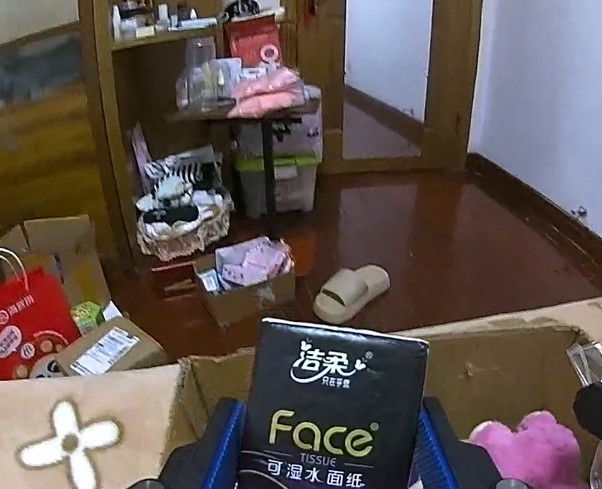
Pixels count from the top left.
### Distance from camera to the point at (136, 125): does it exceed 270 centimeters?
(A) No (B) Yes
(A) No

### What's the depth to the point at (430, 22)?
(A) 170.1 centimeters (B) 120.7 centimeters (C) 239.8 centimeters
(A) 170.1 centimeters

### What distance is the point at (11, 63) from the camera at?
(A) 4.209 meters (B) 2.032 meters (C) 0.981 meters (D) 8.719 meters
(C) 0.981 meters

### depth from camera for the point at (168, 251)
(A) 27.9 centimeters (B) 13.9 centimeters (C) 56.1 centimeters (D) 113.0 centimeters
(D) 113.0 centimeters

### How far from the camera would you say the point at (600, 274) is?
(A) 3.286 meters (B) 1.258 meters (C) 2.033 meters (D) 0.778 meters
(B) 1.258 meters

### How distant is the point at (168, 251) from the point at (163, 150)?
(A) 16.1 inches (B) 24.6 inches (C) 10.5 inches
(A) 16.1 inches

